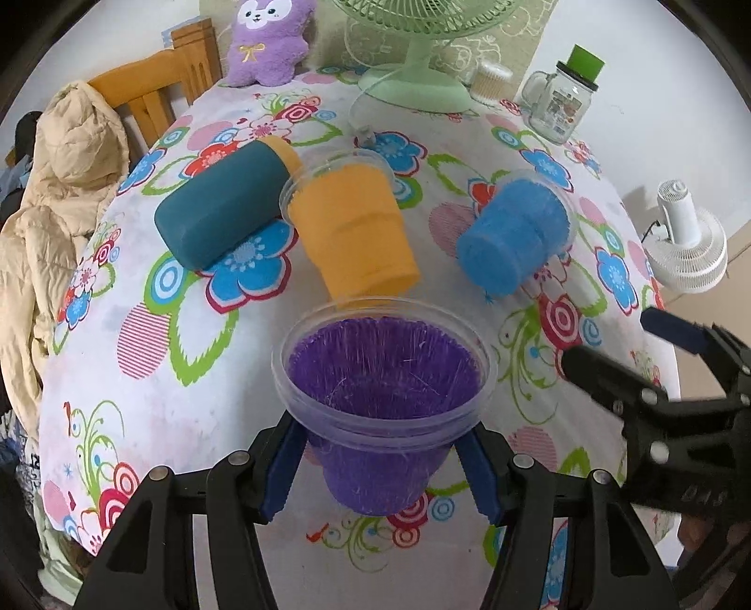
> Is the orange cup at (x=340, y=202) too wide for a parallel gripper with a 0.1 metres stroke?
No
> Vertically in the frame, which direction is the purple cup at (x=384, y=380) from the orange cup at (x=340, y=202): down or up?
Down
